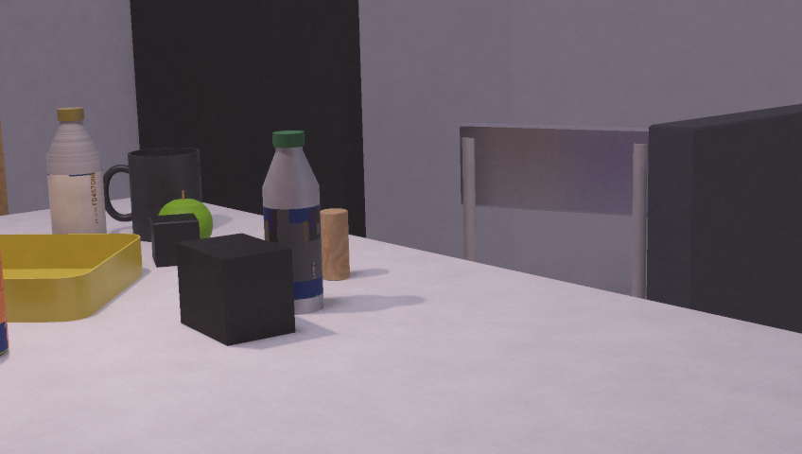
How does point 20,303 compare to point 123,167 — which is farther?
point 123,167

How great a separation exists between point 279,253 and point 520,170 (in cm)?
157.2

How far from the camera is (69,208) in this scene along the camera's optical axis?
1.397m

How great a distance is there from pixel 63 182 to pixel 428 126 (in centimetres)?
349.6

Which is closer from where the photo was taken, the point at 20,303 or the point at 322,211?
the point at 20,303

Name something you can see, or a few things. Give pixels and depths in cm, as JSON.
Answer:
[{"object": "mug", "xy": [155, 183], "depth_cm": 152.9}]

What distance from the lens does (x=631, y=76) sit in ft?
14.541

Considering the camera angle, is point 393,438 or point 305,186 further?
point 305,186

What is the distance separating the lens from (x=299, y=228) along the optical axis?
1.165 m

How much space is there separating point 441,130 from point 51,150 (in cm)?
347.4

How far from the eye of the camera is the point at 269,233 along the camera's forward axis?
1174 millimetres

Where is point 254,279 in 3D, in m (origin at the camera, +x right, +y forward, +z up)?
(-0.129, 1.086, -0.046)

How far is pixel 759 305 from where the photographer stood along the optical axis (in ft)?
7.602

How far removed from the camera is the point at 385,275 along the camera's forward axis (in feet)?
4.368

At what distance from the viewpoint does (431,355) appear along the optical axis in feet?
3.409

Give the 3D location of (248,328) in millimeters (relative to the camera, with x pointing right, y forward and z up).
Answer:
(-135, 1089, -90)

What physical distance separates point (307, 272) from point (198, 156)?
0.442 metres

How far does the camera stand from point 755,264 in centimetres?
228.9
